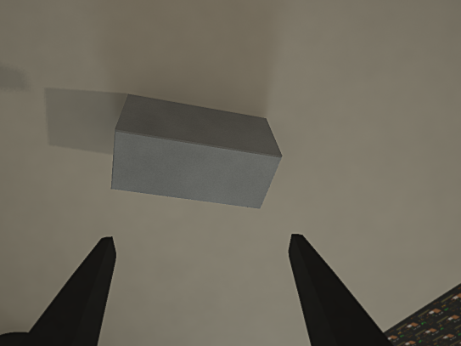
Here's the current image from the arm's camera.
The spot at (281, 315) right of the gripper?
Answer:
Yep.
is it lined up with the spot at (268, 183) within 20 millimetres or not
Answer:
Nope.
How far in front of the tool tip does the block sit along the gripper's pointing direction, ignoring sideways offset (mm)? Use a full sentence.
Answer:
Measured along the approach axis, the fingertips are short of the block by 76 millimetres.
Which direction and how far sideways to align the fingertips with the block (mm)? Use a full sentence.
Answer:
Relative to the jaws, the side-to-side position of the block is 4 millimetres left.
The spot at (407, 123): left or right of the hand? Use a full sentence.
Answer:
For alignment with the spot at (407, 123), the direction of travel is right.
